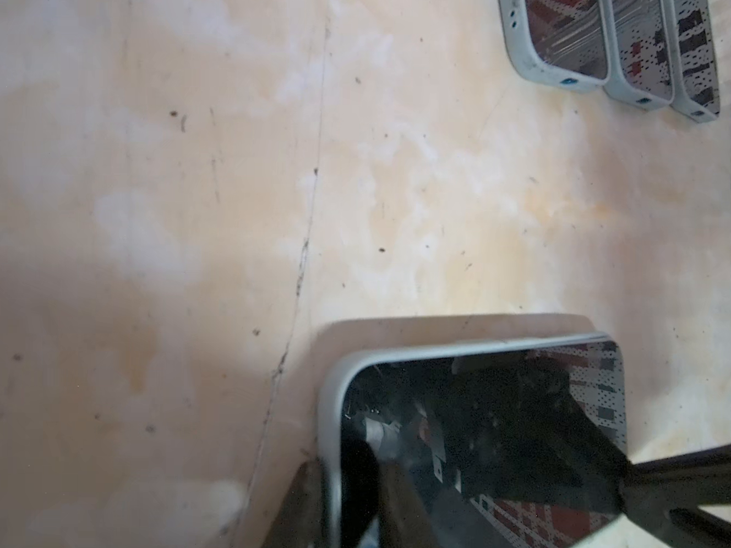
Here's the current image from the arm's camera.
So is the point at x=722, y=390 further from the camera than 20 cm, would you say? (Y/N)
Y
Depth reading at the point at x=496, y=26? Answer in centimetres.
16.5 cm
I'd like the distance from the camera to the point at x=288, y=428. Answer in centimetres.
9.7 cm
Can you tell how far the phone case at pixel x=328, y=432 is from the camera? Answer in centimetres.
9.5 cm
Is it more than 20 cm from the camera to the point at x=461, y=489? (Y/N)
N
